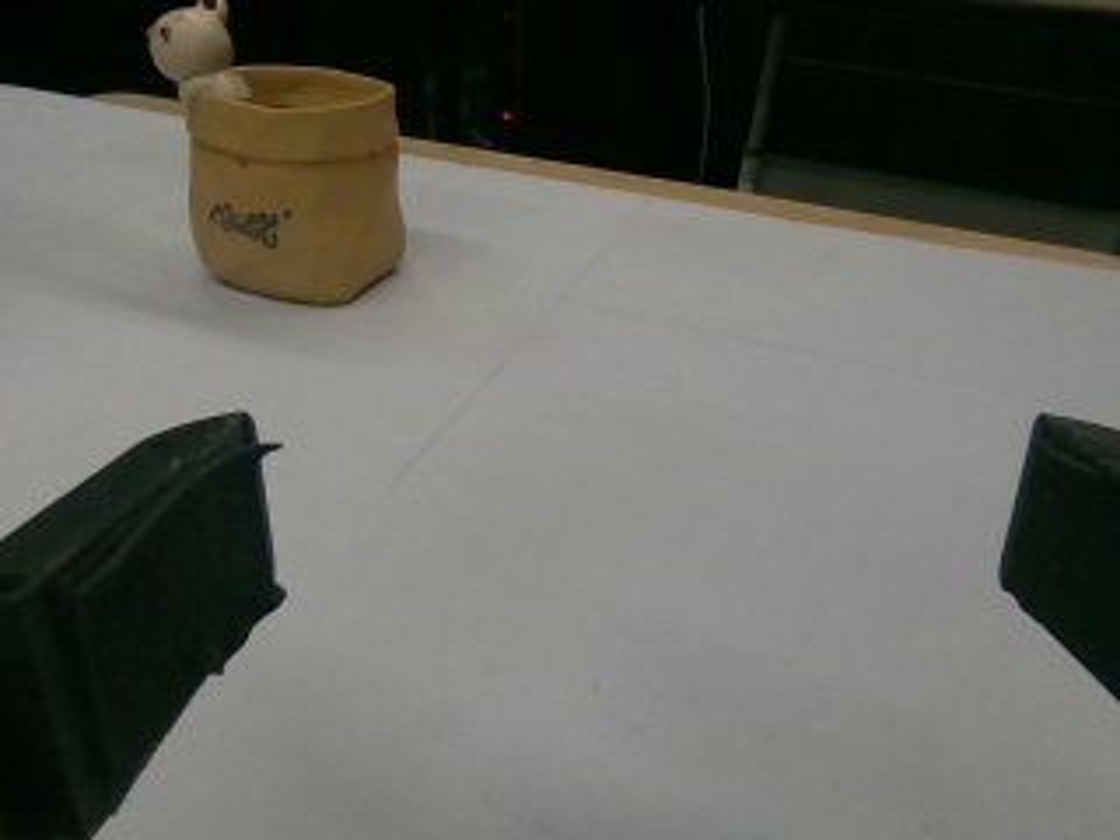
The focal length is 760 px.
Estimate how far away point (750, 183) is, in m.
1.661
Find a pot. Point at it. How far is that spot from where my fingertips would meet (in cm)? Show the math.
Where the fingertips would meet: pixel (632, 464), depth ≈ 11.2 cm
Pot: pixel (295, 187), depth ≈ 27.7 cm
Ahead = object depth − fingertip depth = 27.7 − 11.2 = 16.5 cm
Right of the fingertips ≈ -11.0 cm
Down from the fingertips ≈ -9.1 cm
Distance = √(ahead² + right² + down²) = √(16.5² + (-11.0)² + (-9.1)²) = 21.8 cm
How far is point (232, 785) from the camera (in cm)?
14.3
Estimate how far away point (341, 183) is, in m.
0.283
